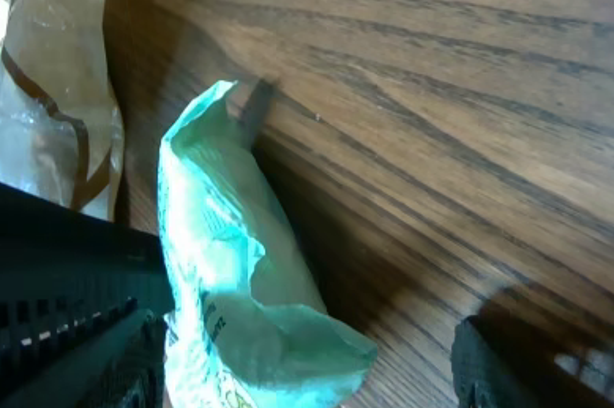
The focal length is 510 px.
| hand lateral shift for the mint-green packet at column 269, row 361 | Left 0.010m. |
